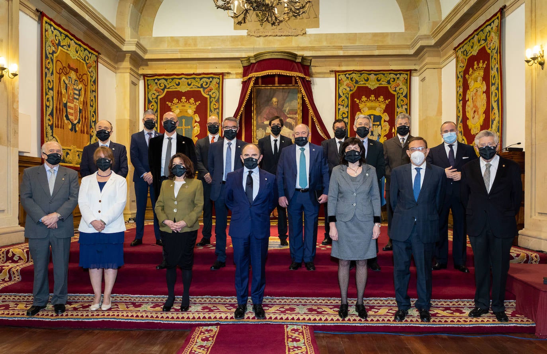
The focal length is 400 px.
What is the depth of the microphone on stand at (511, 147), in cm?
533.2
